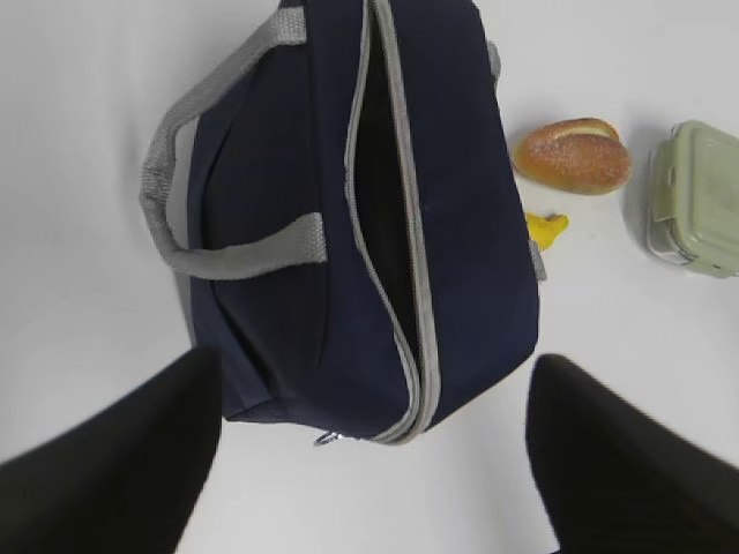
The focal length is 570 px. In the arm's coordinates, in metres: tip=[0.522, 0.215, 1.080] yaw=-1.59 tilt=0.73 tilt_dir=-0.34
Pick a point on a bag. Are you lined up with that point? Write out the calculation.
Bag: at (358, 264)
Spot straight below the gripper: (257, 433)
Offset right in the image: about 0.012 m
Offset up in the image: about 0.054 m
Image right, in the arm's axes = (cos(yaw), sin(yaw)) = (cos(-1.59), sin(-1.59)) = (-0.019, -1.000)
Image up, in the arm's axes = (-sin(yaw), cos(yaw)) = (1.000, -0.019)
Move = offset right * image right + offset up * image up = 0.012 * (-0.019, -1.000) + 0.054 * (1.000, -0.019) = (0.054, -0.013) m
Target = tip + move = (0.522, 0.215) + (0.054, -0.013) = (0.576, 0.202) m
Distance to move = sqrt(0.054^2 + (-0.013)^2) = 0.056 m
Lined up (within 0.02 m)? 0.056 >= 0.02, so no
